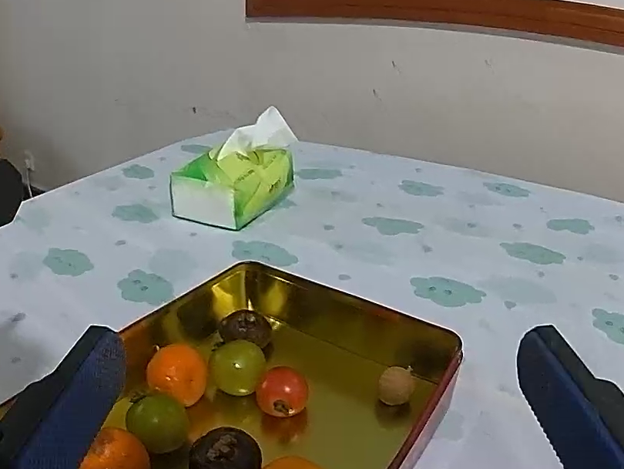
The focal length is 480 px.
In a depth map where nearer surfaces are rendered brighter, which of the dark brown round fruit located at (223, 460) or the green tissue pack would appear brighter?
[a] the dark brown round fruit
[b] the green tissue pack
a
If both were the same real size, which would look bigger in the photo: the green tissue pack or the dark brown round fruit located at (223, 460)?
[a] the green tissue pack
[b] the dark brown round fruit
b
